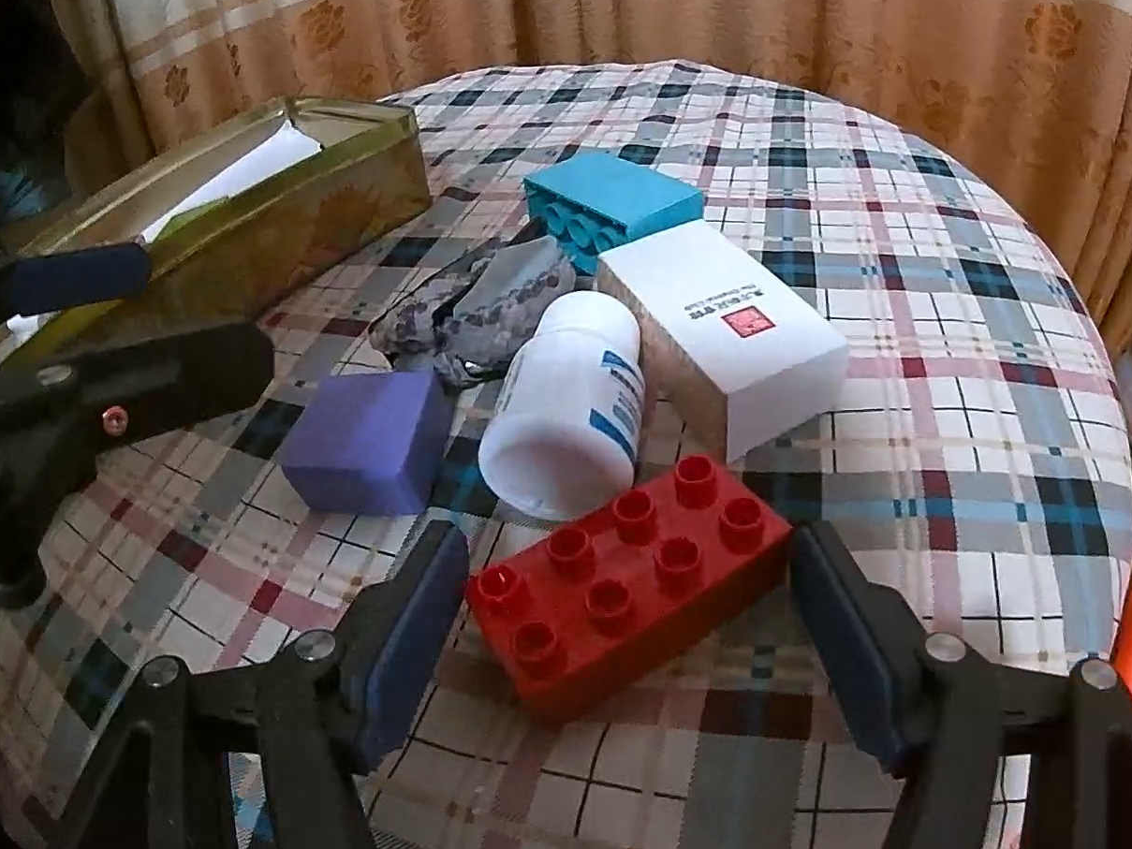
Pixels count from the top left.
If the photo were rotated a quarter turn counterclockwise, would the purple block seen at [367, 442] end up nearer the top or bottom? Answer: bottom
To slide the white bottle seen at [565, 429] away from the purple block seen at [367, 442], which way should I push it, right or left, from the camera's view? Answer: right
